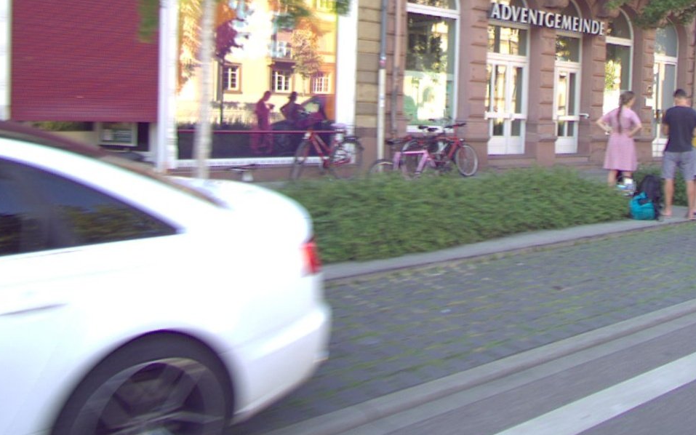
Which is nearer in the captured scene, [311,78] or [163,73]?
[163,73]

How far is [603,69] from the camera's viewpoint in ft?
57.0

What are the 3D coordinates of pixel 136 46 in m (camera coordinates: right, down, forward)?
(-3.15, -2.45, 10.76)

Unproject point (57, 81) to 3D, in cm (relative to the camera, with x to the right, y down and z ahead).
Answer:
(-405, -184, 1020)

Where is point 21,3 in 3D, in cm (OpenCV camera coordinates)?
(-441, -280, 978)

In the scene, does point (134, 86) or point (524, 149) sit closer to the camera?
point (134, 86)

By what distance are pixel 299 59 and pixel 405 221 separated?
615 centimetres

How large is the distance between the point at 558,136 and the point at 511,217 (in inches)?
370

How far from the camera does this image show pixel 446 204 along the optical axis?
7797 mm

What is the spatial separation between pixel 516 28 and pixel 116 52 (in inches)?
379

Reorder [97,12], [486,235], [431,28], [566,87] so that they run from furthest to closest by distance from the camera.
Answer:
[566,87], [431,28], [97,12], [486,235]

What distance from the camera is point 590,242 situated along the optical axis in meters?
8.08

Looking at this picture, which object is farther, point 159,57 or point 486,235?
point 159,57

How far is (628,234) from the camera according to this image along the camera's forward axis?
8594mm

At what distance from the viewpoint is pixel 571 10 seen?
17533 millimetres

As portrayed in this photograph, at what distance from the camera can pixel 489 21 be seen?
15.3m

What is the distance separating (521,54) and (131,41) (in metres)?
9.04

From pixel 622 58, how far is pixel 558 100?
354 centimetres

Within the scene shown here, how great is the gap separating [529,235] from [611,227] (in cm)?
132

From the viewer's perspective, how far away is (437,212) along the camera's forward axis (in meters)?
7.54

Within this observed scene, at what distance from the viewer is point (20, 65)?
390 inches

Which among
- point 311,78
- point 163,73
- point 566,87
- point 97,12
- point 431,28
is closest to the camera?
point 97,12

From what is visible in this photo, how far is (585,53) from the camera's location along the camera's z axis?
17.4 meters
